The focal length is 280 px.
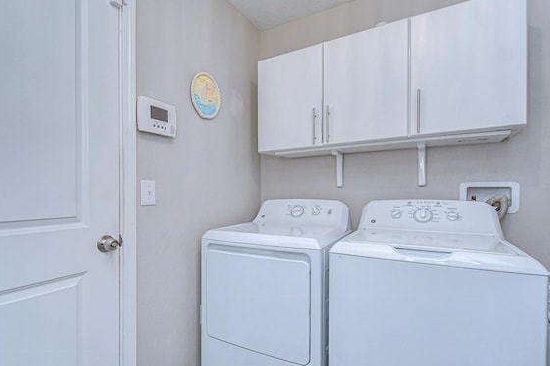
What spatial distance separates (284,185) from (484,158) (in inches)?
51.0

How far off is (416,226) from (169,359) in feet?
5.07

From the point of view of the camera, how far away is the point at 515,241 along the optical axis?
1581mm

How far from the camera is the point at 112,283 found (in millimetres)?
1213

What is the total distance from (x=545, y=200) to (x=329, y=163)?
1.20m

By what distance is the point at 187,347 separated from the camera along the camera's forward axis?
1608mm

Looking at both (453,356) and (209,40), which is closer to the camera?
(453,356)

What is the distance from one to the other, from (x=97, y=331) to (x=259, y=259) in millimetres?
762

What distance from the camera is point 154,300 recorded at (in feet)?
4.62

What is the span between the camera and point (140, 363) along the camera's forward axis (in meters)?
1.33

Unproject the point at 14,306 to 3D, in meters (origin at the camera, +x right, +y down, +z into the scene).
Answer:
(-0.90, 0.43, 0.92)

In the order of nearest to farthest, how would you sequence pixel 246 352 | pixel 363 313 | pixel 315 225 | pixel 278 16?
pixel 363 313, pixel 246 352, pixel 315 225, pixel 278 16

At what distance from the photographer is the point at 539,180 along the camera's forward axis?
1.54 meters

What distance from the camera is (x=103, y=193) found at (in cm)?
118

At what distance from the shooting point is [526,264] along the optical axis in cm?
98

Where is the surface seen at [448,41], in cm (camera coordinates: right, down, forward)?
(88, -72, 146)

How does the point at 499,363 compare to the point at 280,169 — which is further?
the point at 280,169

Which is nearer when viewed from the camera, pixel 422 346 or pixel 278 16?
pixel 422 346

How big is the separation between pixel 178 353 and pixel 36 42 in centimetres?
161

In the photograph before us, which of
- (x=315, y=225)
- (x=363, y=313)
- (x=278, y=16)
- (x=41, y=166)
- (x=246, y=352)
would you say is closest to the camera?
(x=41, y=166)

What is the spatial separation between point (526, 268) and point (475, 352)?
0.35 m

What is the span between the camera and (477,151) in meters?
1.68

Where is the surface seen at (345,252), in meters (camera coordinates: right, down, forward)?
(0.31, 0.31, 1.25)
